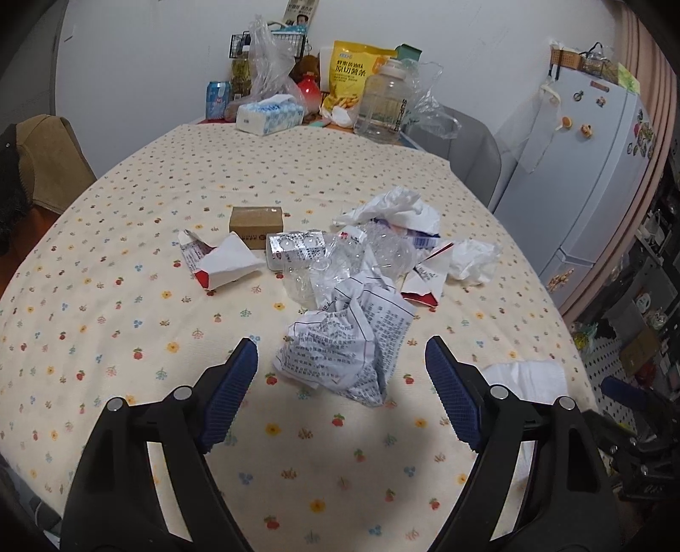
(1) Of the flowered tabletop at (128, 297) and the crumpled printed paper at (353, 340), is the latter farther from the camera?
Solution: no
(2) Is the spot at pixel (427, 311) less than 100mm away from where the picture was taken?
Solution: no
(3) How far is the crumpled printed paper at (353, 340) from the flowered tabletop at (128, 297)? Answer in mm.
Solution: Looks like 175mm.
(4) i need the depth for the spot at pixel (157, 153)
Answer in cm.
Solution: Roughly 35.4cm.
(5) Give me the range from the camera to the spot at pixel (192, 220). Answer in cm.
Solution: 23.6cm or so.
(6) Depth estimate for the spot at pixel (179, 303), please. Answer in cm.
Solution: The camera is 16.5cm from the spot at pixel (179, 303).
